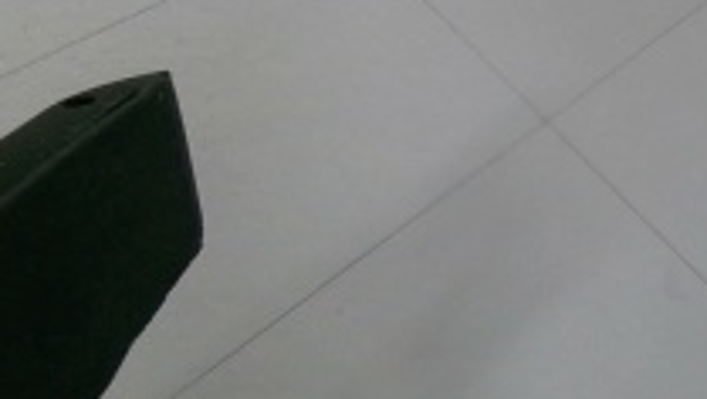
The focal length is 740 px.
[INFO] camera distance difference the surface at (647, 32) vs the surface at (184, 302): 4 cm
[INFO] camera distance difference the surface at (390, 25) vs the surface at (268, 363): 4 cm
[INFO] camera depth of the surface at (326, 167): 19 cm
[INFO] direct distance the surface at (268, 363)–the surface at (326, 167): 5 cm
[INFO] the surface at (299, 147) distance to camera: 19 cm
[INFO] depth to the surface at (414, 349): 17 cm
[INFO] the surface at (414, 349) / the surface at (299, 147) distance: 6 cm
